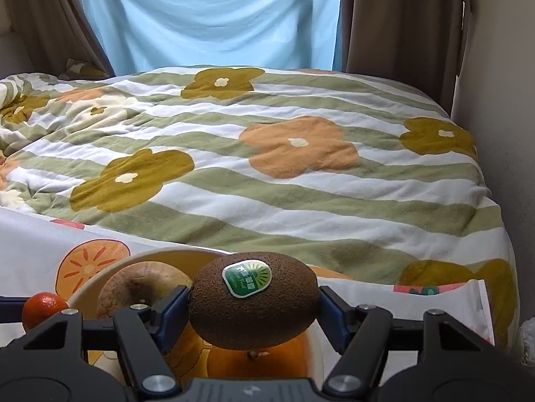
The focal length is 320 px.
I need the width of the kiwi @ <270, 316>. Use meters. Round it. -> Approx. 0.05 m.
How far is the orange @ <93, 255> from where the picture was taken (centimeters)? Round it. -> Approx. 29 cm.
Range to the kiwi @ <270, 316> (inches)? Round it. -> Approx. 5 in.
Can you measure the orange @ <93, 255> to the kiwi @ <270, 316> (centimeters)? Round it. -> Approx. 24 cm.
